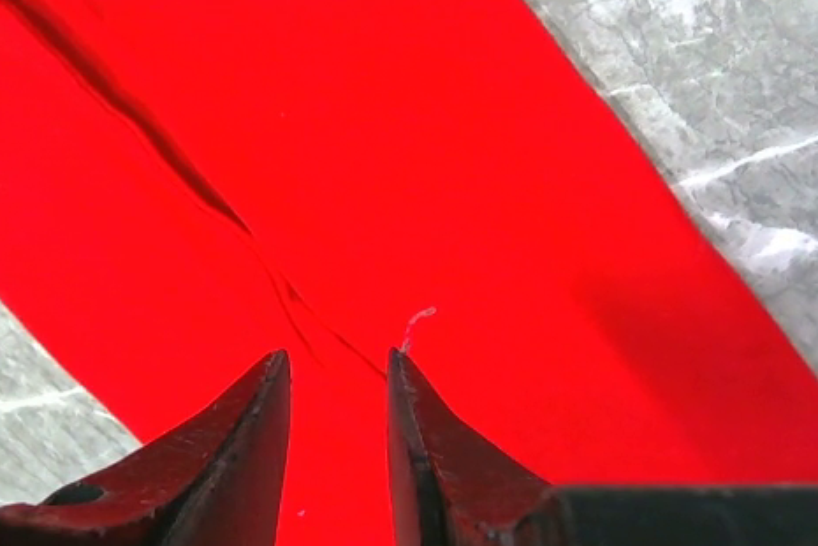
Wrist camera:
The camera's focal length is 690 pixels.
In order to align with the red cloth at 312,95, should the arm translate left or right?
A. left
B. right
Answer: A. left
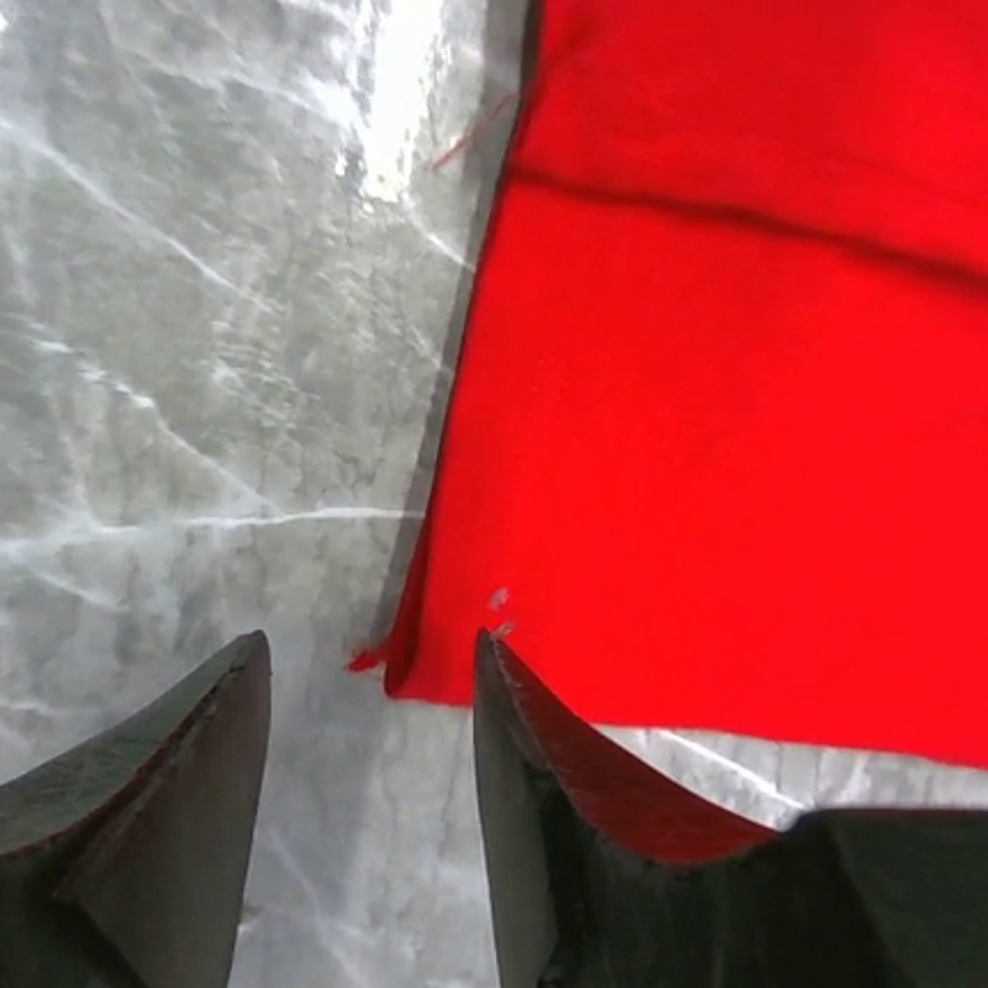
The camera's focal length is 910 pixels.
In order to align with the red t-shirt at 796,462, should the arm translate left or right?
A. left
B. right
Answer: B. right
